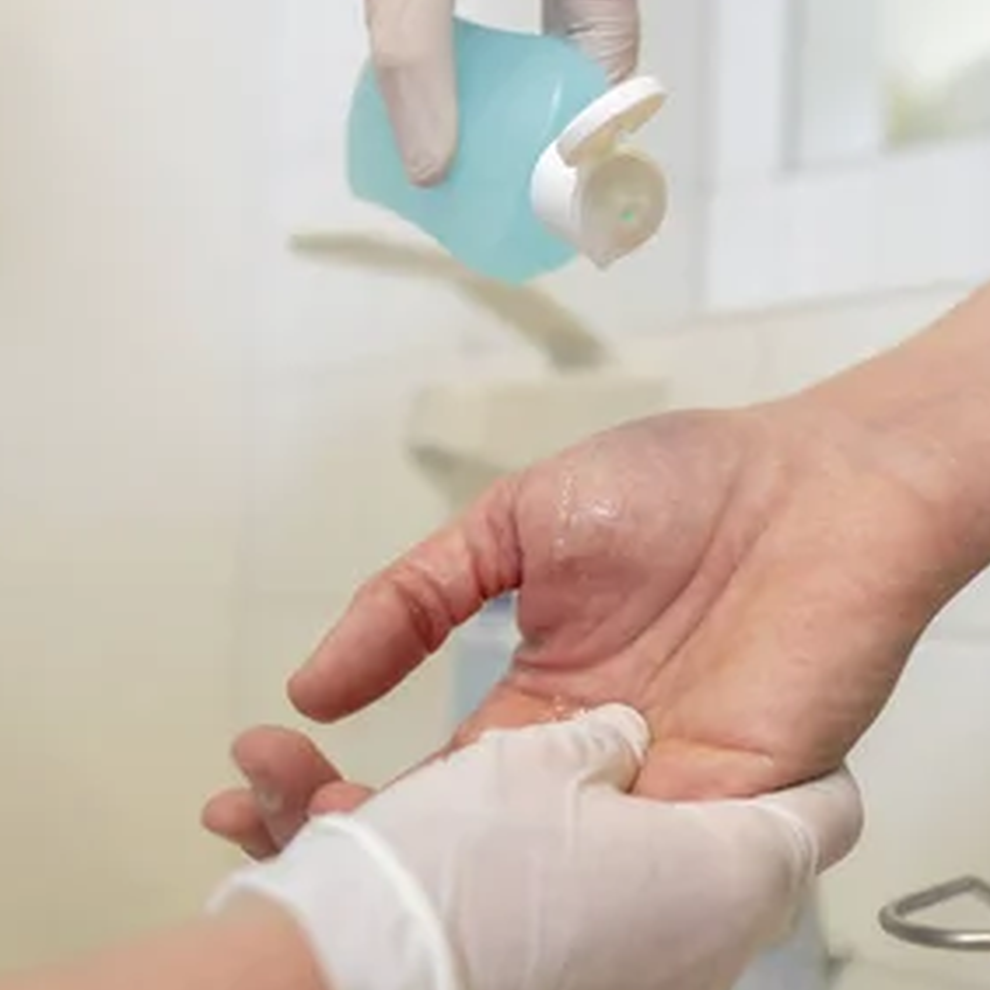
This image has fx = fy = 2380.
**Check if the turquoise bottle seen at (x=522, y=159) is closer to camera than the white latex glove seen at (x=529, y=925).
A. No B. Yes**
A. No

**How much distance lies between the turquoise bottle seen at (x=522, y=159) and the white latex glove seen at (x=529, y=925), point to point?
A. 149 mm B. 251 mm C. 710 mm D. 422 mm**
B. 251 mm

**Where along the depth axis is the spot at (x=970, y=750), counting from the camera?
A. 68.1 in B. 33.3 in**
B. 33.3 in

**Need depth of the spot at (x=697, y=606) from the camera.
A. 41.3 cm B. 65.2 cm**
B. 65.2 cm

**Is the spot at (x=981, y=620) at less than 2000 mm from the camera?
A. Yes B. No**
A. Yes

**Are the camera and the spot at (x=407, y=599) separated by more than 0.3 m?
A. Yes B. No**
A. Yes

